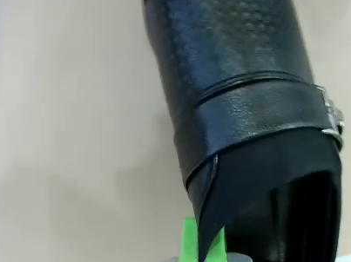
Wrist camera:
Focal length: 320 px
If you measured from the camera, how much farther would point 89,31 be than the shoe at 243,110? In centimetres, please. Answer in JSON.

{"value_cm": 11.1}

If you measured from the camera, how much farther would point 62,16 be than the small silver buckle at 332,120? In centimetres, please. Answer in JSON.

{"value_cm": 10.1}

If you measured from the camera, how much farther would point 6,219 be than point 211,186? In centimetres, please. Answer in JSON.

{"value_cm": 14.6}

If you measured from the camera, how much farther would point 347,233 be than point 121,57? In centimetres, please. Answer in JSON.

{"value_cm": 3.8}

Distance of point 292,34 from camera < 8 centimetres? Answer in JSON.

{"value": false}

